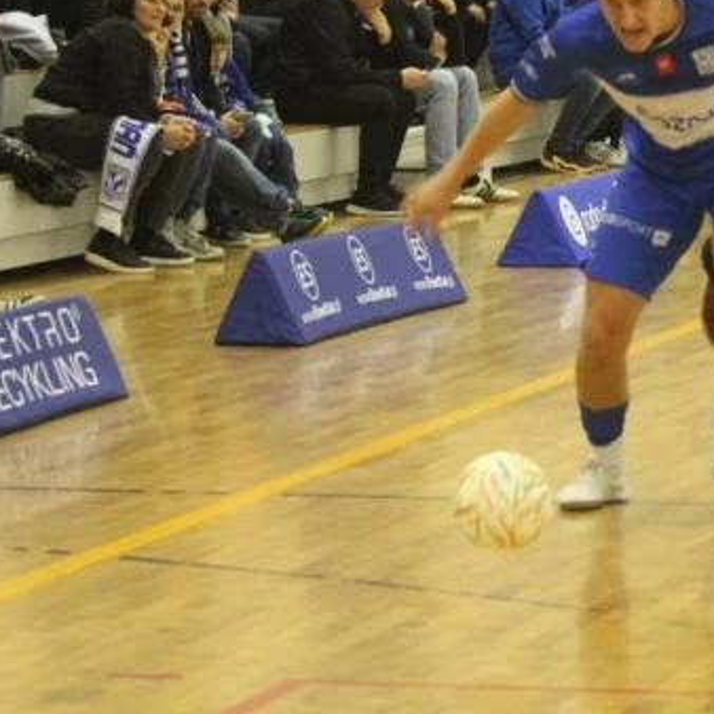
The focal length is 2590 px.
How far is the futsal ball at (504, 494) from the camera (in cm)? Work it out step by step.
Opposite edges: (454, 500), (554, 499)
Actual size: about 27.1 cm
Apparent size = sqrt((554 - 454)^2 + (500 - 499)^2) = 100 px
Distance from the camera = focal length * actual size / apparent size = 2590 * 27.1 / 100 = 701.9 cm
